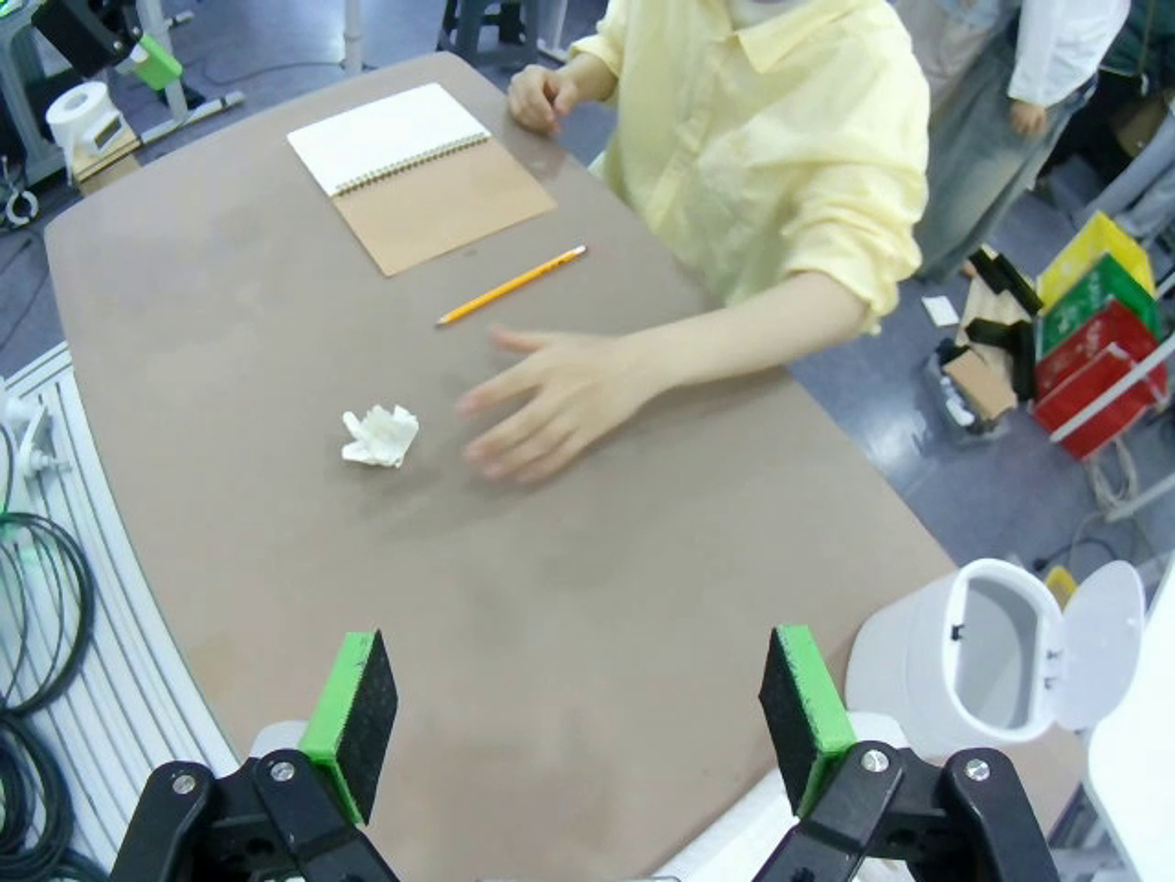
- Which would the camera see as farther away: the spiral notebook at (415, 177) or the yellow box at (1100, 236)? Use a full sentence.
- Of the spiral notebook at (415, 177) and the yellow box at (1100, 236), the more remote from the camera is the yellow box.
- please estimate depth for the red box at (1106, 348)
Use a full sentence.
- Measured from the camera, the red box at (1106, 348) is 63.5in away.
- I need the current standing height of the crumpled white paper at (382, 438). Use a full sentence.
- In this pose, the height of the crumpled white paper at (382, 438) is 1.2in.
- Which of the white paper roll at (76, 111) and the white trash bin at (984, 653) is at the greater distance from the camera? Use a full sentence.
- Comparing the white paper roll at (76, 111) with the white trash bin at (984, 653), the object at greater depth is the white paper roll.
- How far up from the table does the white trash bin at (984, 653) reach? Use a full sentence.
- As it sits, the white trash bin at (984, 653) is 8.9in tall.
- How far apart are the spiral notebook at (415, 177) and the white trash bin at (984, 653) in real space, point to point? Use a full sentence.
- Measured in 3D, the distance from the spiral notebook at (415, 177) to the white trash bin at (984, 653) is 29.0in.
